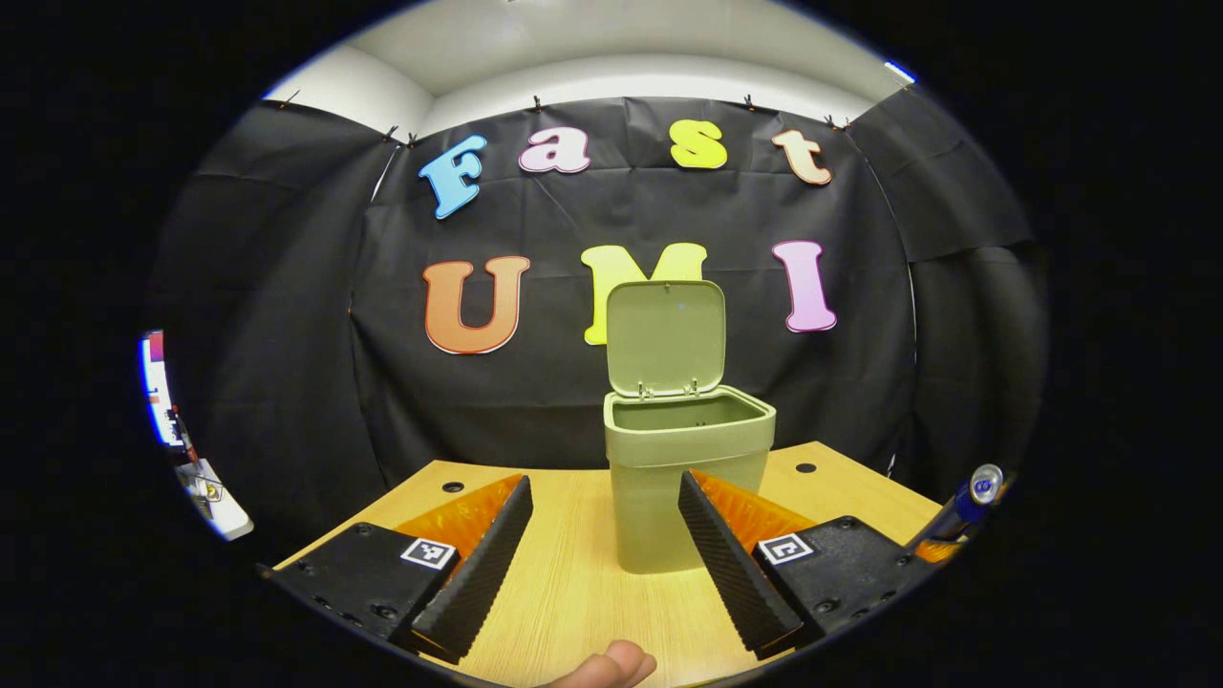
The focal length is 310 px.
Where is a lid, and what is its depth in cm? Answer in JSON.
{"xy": [664, 313], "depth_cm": 42.6}
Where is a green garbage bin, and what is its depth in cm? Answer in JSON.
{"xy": [715, 442], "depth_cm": 26.6}
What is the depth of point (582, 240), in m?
0.752
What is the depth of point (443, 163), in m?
0.693
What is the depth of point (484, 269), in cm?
72.9
